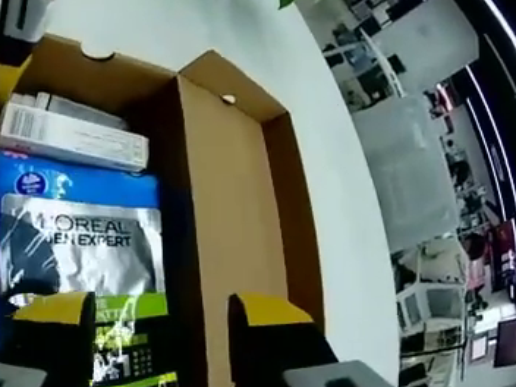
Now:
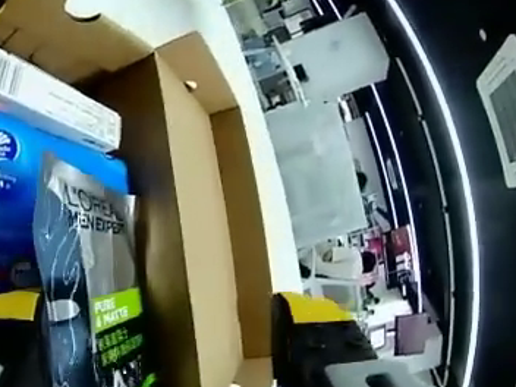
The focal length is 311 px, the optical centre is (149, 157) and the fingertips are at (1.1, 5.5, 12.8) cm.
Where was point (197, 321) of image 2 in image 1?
[207, 322]
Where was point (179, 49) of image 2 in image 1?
[200, 68]
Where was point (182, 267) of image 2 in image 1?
[197, 272]
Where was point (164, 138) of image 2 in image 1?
[185, 155]
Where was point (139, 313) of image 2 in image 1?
[160, 315]
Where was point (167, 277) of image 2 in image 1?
[188, 281]
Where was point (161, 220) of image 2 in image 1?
[189, 228]
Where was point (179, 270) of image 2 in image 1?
[197, 274]
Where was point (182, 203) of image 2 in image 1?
[202, 212]
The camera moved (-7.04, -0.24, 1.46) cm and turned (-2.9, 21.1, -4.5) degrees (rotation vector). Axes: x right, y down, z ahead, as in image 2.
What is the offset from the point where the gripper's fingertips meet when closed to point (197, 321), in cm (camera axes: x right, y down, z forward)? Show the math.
Same point in image 1: (207, 322)
Lens distortion: large, but it has little effect on this depth
With the camera's turn undone = (207, 322) rotated by (2.9, -21.1, 4.5) degrees = (79, 303)
Shift in x = 79 - 197 = -118 px
Pixels from centre = 79 - 149 = -70 px
Depth = (focal length * move right - pixels from centre * move ahead) / shift = (311 * (-7.04) - (-70) * 1.46) / (-118) = (-2189.44 - (-102.2)) / (-118) = -2087.24 / (-118) = 17.7 cm
Right of the camera ≈ 3.1 cm
Down from the camera ≈ 10.5 cm
From the fingertips = (right, down, depth) - fingertips = (3.1, 10.5, 17.7) - (1.1, 5.5, 12.8) = (2.0, 5.0, 4.9) cm
Is that point where the fingertips would close? no
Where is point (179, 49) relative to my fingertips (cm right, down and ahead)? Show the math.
Same point in image 1: (200, 68)
Lens distortion: small
With the camera's turn undone = (200, 68) rotated by (2.9, -21.1, 4.5) degrees = (92, 50)
Shift in x = 92 - 179 = -87 px
Pixels from centre = 92 - 149 = -57 px
Depth = (focal length * move right - pixels from centre * move ahead) / shift = (311 * (-7.04) - (-57) * 1.46) / (-87) = (-2189.44 - (-83.22)) / (-87) = -2106.22 / (-87) = 24.2 cm
Right of the camera ≈ 2.5 cm
Down from the camera ≈ -8.8 cm
From the fingertips = (right, down, depth) - fingertips = (2.5, -8.8, 24.2) - (1.1, 5.5, 12.8) = (1.4, -14.3, 11.4) cm
Is that point where the fingertips would close? no
